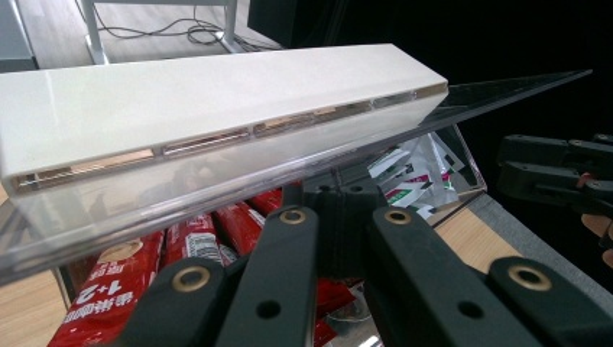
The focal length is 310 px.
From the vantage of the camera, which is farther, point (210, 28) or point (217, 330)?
point (210, 28)

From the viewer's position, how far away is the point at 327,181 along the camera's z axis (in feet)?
0.315

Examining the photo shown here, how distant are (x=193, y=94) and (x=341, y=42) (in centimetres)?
153.9

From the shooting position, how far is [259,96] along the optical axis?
0.167 meters

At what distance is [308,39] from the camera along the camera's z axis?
1.703 m

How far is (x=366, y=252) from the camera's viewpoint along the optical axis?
0.086 m

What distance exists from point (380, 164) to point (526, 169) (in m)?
0.092

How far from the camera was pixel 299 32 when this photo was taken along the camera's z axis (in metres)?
1.730

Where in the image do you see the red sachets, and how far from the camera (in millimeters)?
[109,282], 101 millimeters

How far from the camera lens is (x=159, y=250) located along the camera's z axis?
0.125m

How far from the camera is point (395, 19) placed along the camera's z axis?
1.287 m

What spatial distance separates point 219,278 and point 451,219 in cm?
52.0

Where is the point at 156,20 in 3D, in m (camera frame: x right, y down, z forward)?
(-0.955, -0.979, 2.002)

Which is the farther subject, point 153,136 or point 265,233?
point 153,136

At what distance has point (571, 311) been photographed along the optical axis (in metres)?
0.050

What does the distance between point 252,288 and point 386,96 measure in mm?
180

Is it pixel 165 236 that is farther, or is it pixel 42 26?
pixel 42 26

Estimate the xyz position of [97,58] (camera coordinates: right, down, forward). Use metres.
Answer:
(-1.022, -0.563, 1.529)
